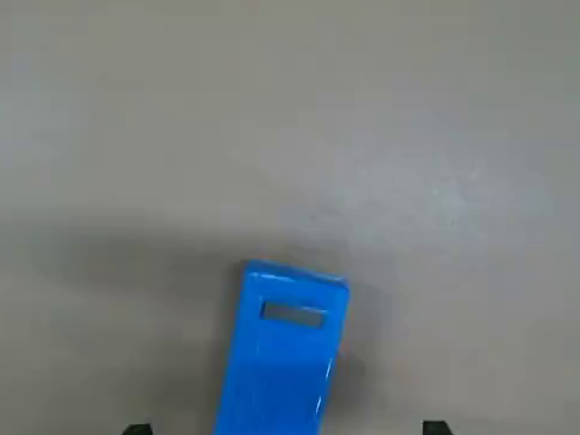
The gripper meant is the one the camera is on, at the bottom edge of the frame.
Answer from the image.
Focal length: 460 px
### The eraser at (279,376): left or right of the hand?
left

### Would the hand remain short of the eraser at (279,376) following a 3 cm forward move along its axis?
yes

